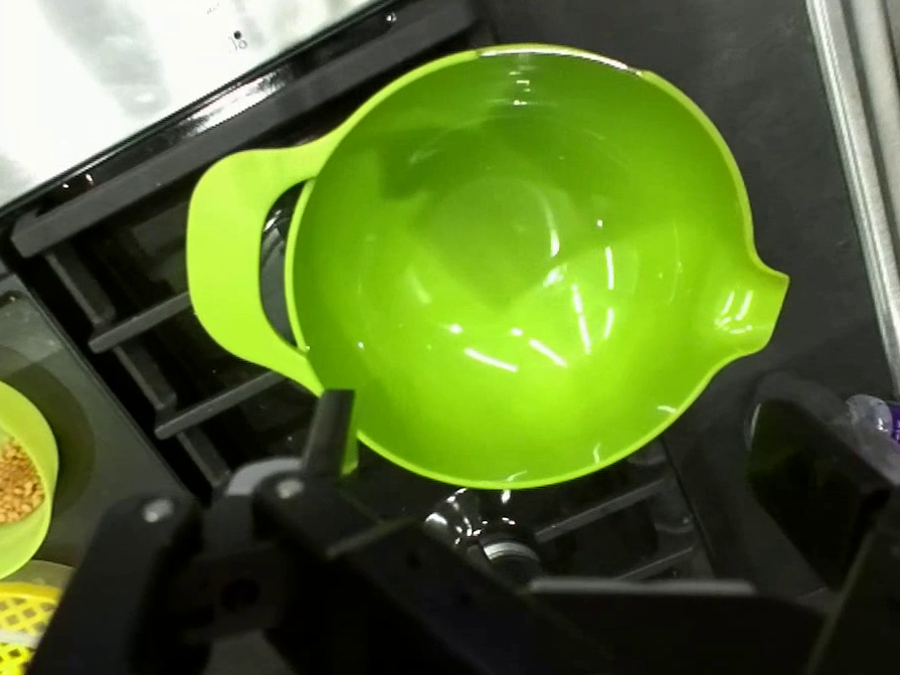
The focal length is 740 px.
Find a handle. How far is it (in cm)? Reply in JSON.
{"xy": [223, 256], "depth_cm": 29.4}
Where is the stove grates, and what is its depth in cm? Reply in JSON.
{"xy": [216, 401], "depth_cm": 42.1}
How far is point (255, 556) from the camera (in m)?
0.111
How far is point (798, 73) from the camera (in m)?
0.465
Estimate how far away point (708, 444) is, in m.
0.565
